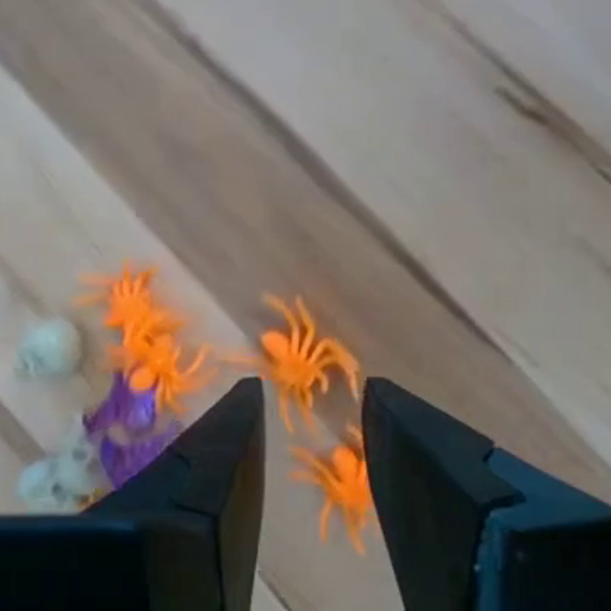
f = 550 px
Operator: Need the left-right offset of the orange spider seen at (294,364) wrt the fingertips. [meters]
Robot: left 0.004
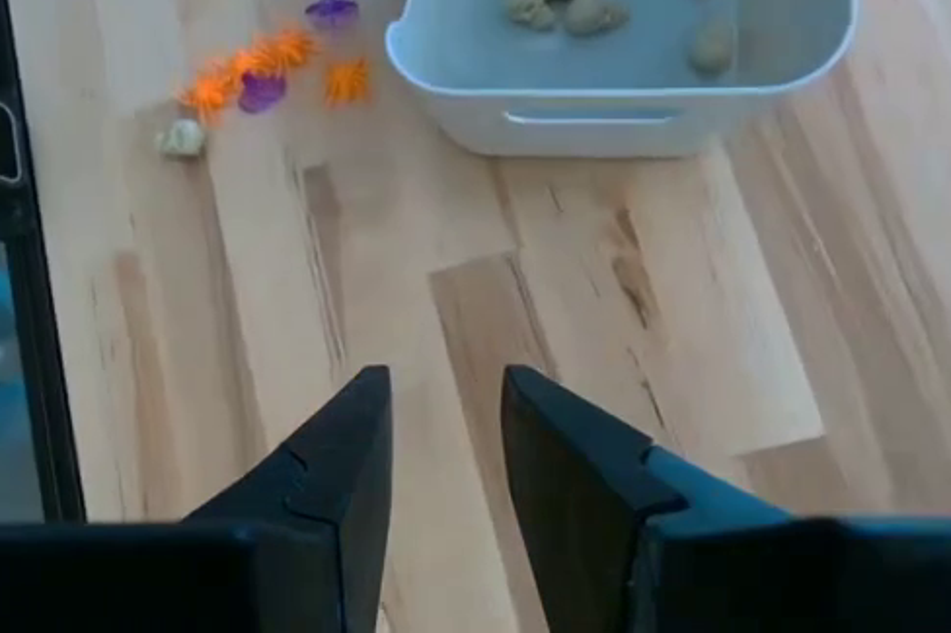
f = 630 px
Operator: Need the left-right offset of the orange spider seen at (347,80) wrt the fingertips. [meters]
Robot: left 0.033
